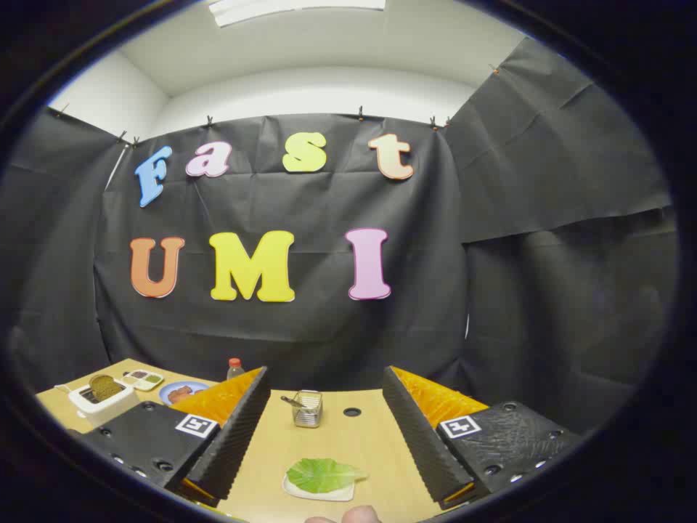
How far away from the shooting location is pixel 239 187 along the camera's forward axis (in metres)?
0.892

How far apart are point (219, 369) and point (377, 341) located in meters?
0.695

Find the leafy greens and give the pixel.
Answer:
(324, 474)

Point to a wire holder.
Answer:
(307, 407)

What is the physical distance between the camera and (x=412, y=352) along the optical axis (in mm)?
890

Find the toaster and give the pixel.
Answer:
[102, 399]

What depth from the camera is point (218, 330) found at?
823 millimetres

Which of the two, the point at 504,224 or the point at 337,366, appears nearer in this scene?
the point at 504,224

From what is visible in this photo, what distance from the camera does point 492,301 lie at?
29.01 inches

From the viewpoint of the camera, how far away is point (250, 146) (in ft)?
3.000

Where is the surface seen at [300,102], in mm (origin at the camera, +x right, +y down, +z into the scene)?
(-240, -1018, 978)

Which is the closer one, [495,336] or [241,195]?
[495,336]

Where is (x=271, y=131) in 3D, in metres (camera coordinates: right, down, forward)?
(-0.364, -0.733, 0.930)

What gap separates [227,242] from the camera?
0.874 metres

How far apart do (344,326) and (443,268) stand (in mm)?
477

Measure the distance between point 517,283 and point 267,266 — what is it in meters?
0.925

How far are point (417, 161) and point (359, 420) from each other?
3.890 ft

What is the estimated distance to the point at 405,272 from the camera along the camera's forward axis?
3.051 feet

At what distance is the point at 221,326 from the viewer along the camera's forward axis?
2.721 feet
